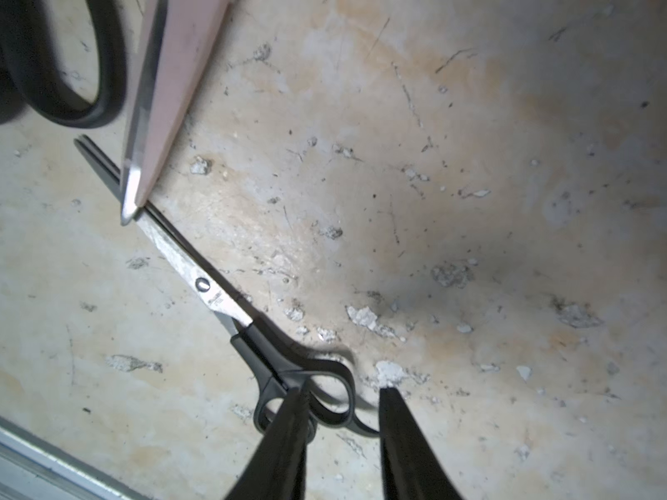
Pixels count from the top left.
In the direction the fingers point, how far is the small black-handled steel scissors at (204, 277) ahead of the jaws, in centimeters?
3 centimeters.
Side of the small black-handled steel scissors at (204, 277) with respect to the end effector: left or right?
Left.
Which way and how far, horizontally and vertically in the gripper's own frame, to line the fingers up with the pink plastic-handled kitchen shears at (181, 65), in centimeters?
5 centimeters left, 10 centimeters up.
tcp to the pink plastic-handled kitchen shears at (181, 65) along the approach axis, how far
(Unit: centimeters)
4 centimeters.
